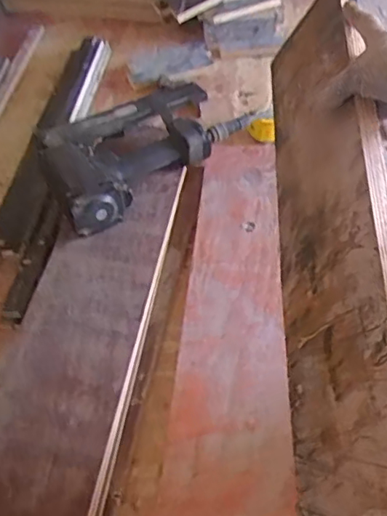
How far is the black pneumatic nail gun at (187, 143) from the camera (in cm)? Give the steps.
Endpoints: (68, 212), (271, 111)
Actual size ≈ 35.5 cm
Size in pixels = √((271 - 68)² + (212 - 111)²) = 227 px
Focal length ≈ 560 px
Distance = focal length · actual size / size in pixels = 560 · 35.5 / 227 = 87.6 cm
